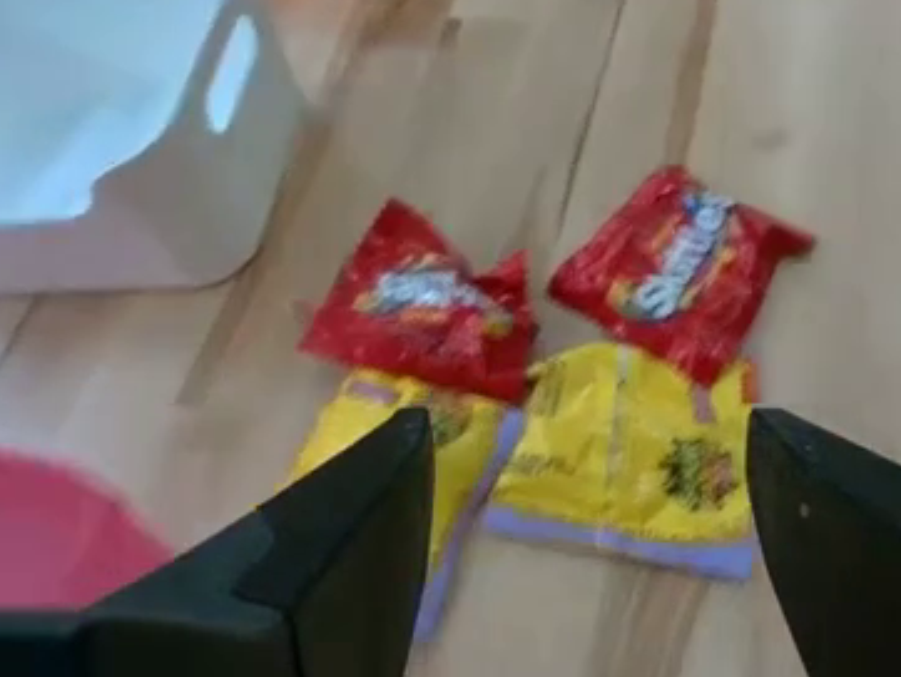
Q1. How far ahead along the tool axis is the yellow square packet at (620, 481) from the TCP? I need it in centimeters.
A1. 12cm

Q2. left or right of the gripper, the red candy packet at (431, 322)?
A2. left

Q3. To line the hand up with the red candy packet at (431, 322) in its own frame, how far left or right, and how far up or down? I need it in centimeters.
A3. 4cm to the left / 5cm down

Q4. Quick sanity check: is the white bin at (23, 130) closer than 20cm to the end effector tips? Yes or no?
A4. no

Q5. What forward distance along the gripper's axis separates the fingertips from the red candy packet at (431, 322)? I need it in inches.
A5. 7in

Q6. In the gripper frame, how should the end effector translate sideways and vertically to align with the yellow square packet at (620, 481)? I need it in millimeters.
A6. 21mm to the right / 84mm down

